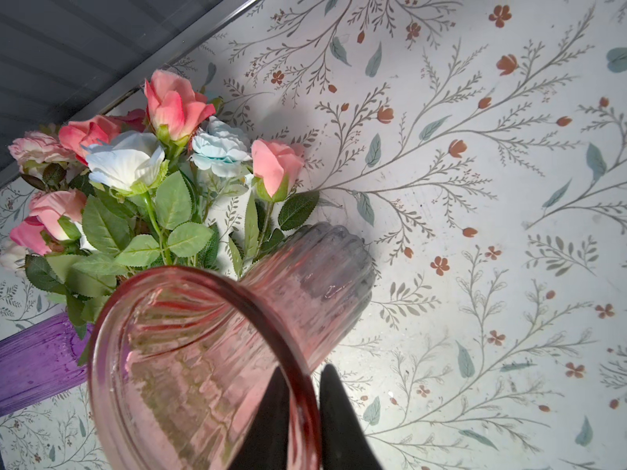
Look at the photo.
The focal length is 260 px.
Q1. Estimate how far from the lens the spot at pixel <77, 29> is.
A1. 294 mm

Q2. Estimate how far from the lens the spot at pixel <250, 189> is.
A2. 315 mm

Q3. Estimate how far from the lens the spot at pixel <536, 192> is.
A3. 236 mm

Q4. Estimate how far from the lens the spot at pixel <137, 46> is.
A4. 343 mm

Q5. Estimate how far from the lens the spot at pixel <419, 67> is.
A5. 252 mm

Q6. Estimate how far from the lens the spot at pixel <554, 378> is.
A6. 246 mm

